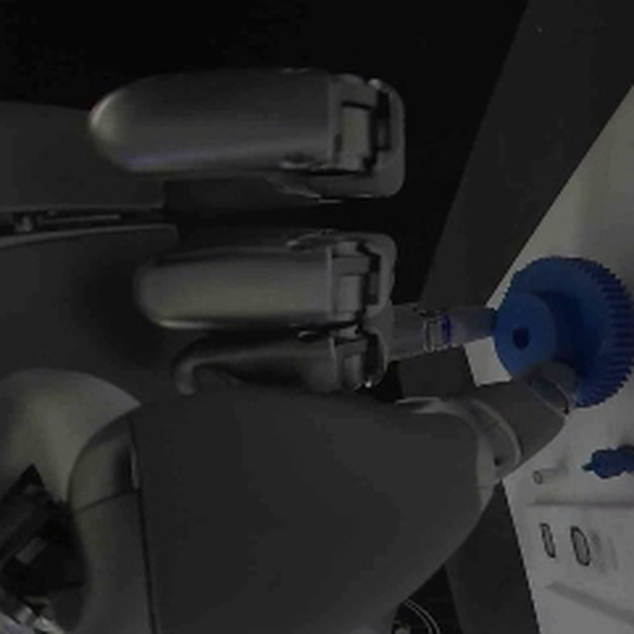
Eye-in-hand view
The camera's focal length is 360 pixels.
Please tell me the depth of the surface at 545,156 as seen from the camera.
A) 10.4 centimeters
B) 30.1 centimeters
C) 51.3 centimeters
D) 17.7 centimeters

D)

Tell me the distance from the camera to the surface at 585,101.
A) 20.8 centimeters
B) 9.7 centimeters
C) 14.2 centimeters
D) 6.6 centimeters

C)

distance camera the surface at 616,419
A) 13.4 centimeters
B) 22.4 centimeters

A)

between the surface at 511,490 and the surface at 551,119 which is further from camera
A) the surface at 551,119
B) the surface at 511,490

B)

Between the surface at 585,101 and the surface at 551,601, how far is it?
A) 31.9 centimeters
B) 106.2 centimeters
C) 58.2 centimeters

A)

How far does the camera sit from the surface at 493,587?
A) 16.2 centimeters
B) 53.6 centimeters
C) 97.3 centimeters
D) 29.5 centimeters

D)

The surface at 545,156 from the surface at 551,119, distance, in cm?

2.2 centimeters.

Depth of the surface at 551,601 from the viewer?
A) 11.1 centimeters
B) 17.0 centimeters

B)

